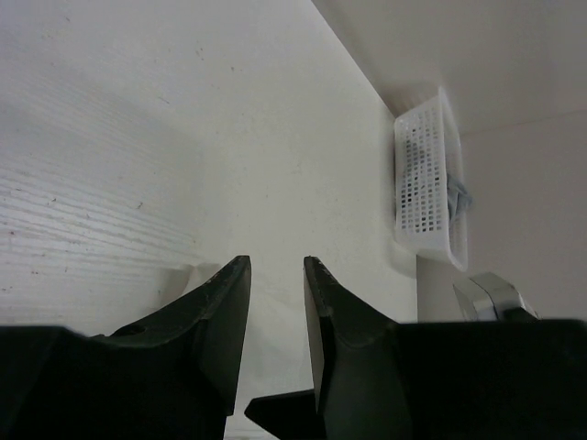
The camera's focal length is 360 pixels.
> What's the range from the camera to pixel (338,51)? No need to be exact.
56 cm.
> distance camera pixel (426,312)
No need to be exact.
83 cm.
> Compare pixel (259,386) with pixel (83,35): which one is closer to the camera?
Pixel (83,35).
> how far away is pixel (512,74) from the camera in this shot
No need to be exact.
65 cm.
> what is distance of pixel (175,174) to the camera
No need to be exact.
28 cm.
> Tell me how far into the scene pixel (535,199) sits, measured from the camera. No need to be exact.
77 cm.
